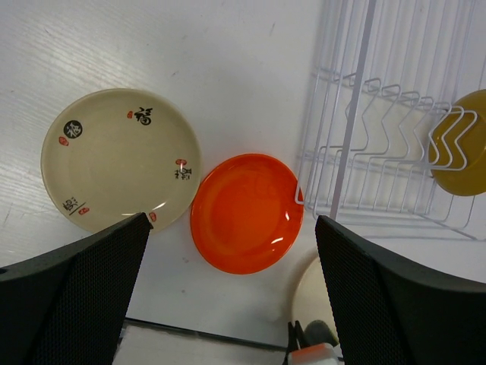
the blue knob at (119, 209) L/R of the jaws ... no blue knob in view
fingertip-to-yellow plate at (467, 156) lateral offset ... right: 31.2 cm
